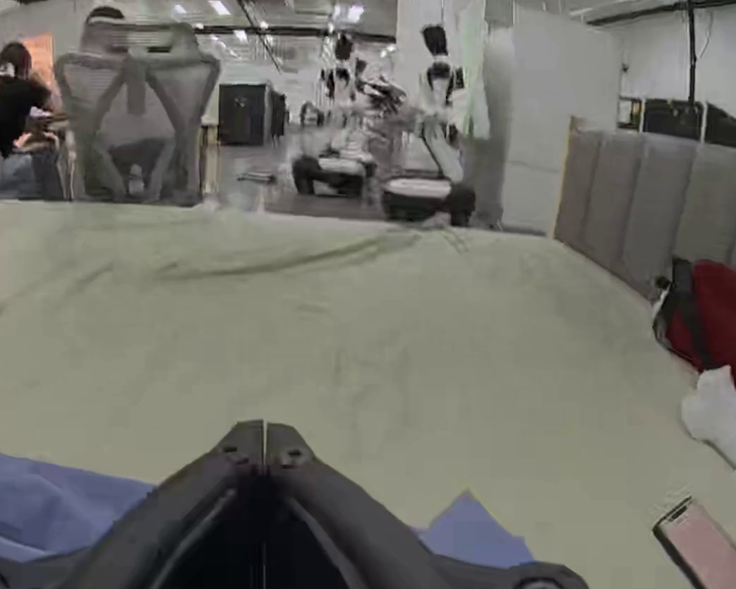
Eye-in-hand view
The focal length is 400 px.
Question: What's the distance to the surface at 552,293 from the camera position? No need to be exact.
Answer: About 31 inches.

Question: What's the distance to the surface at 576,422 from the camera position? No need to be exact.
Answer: About 17 inches.

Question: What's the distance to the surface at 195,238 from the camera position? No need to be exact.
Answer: About 31 inches.

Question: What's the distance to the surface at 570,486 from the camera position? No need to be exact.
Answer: About 13 inches.

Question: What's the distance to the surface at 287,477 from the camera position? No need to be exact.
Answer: About 3 inches.

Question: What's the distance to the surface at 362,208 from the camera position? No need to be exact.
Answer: About 135 inches.

